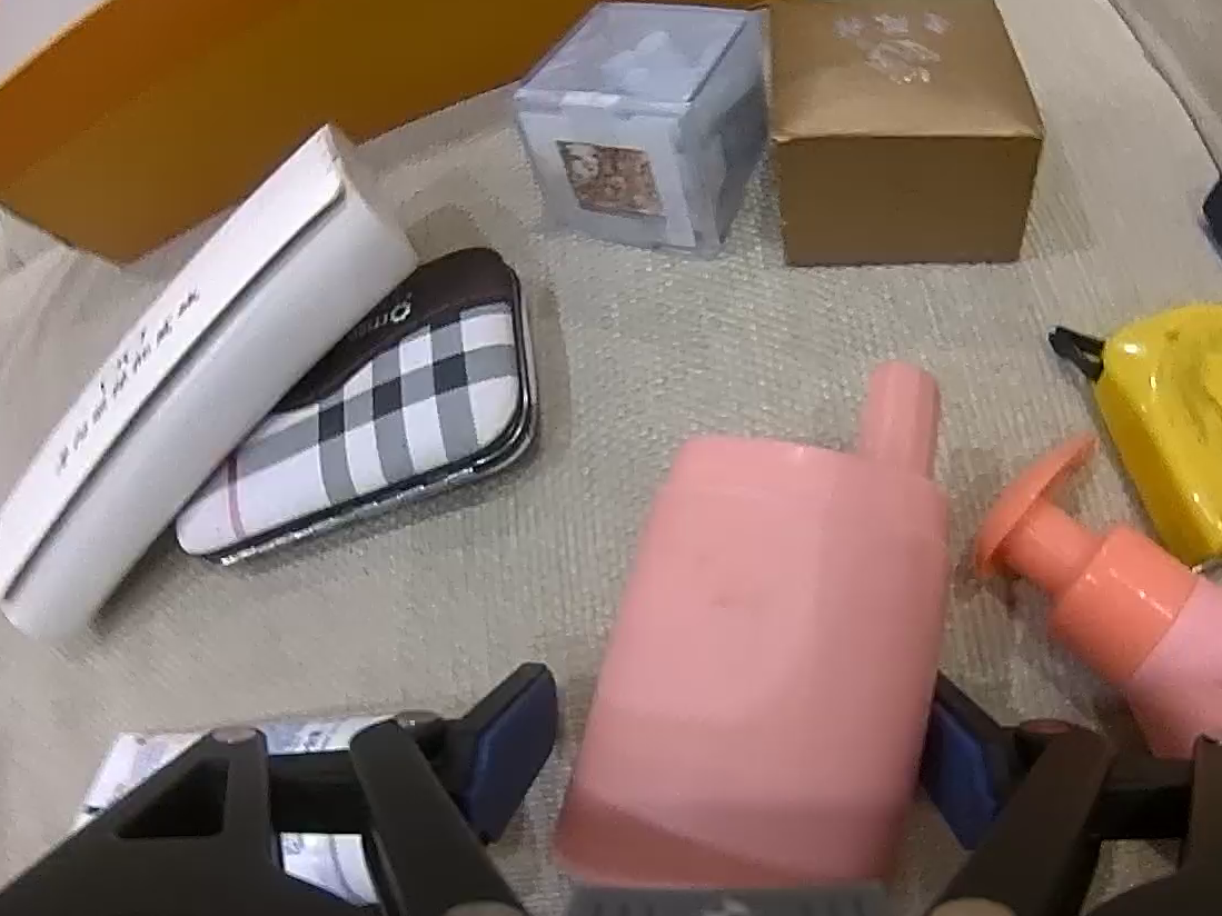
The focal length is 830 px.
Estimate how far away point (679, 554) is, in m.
0.112
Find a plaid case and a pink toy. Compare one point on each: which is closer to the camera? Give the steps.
Plaid case: pixel (438, 396), depth ≈ 16.4 cm
Pink toy: pixel (753, 743), depth ≈ 9.9 cm
Compare the depths: 9.9 < 16.4
Closer: pink toy
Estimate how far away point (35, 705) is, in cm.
17.6
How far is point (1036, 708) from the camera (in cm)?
14.4
